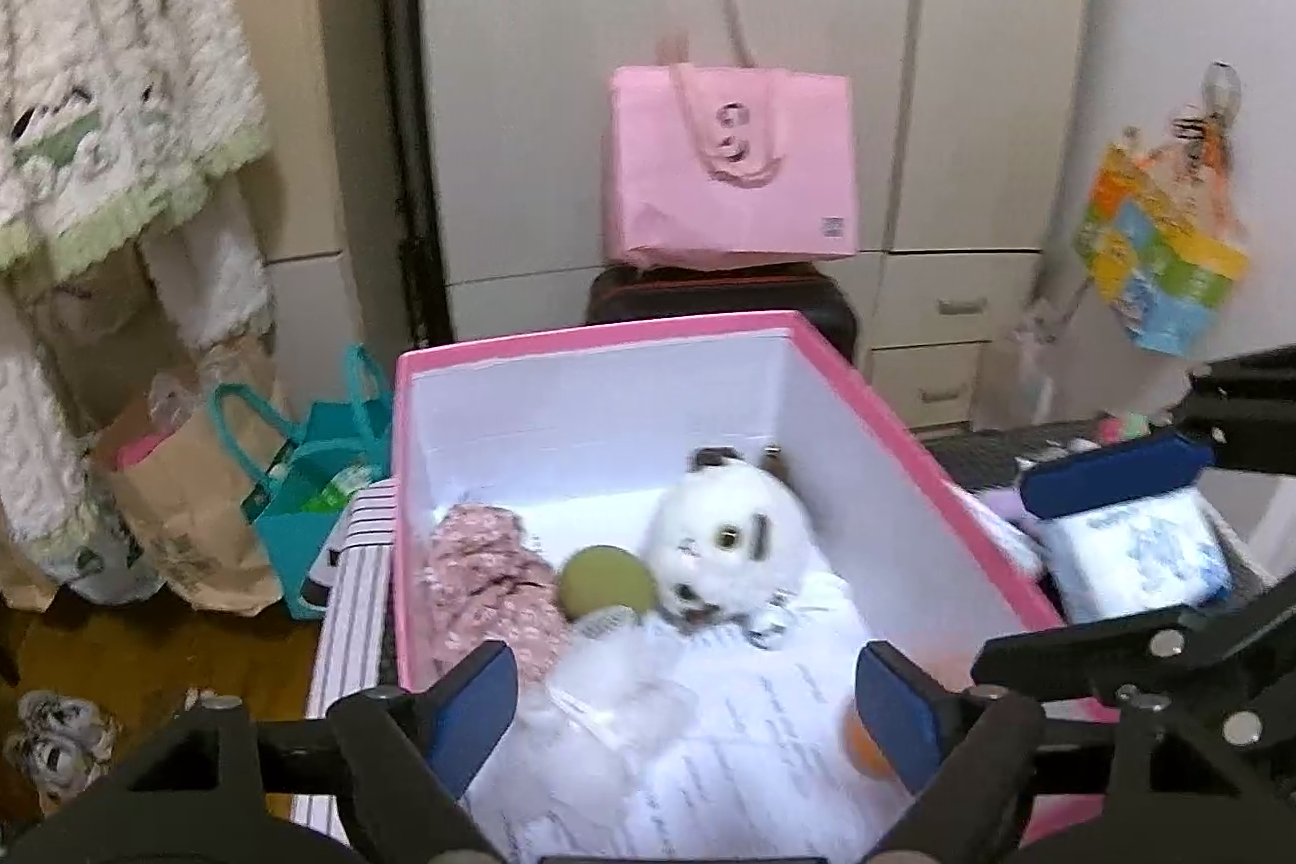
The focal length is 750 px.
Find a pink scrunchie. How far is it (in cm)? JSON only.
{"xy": [488, 587], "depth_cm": 30.9}
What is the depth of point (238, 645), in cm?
109.0
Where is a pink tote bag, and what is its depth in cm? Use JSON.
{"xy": [732, 163], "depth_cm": 89.8}
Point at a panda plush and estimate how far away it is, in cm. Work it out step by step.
Position in the image: (727, 537)
Opposite edges: (709, 624), (749, 463)
Size in pixels = sqrt((749 - 709)^2 + (624 - 463)^2) = 166 px
Physical size: about 7.6 cm
Distance = focal length * physical size / size in pixels = 750 * 7.6 / 166 = 34.3 cm
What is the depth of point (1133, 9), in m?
0.856
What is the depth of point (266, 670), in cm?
106.2
